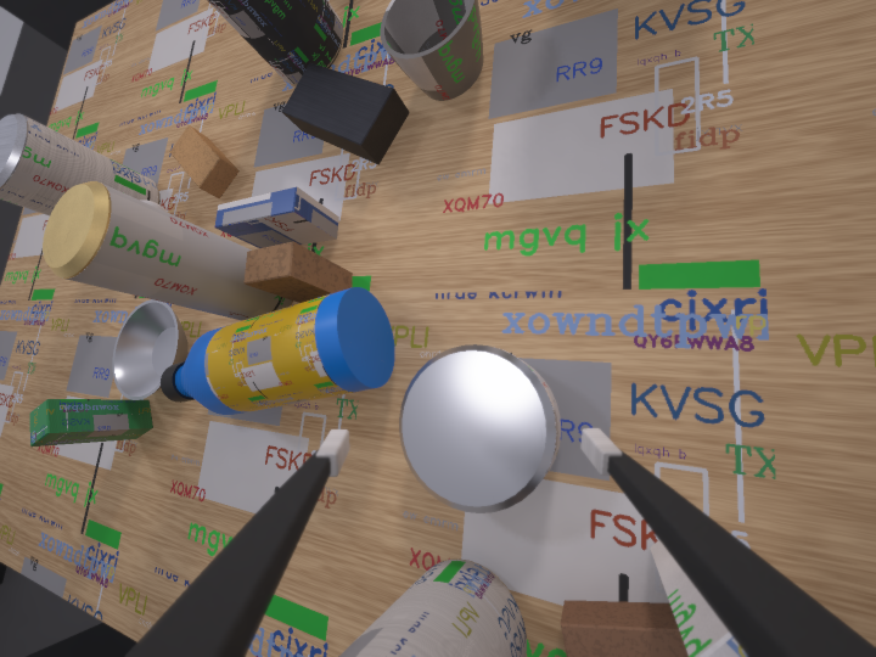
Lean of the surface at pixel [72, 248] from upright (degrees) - 89°
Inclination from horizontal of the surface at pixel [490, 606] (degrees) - 90°
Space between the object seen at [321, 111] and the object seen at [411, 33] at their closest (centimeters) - 1.2 cm
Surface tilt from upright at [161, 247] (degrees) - 0°
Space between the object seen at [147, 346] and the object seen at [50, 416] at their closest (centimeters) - 0.6 cm
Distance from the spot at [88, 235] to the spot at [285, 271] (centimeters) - 8.9 cm
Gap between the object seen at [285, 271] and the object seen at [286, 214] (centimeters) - 3.0 cm
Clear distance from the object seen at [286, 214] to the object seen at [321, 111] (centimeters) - 5.0 cm
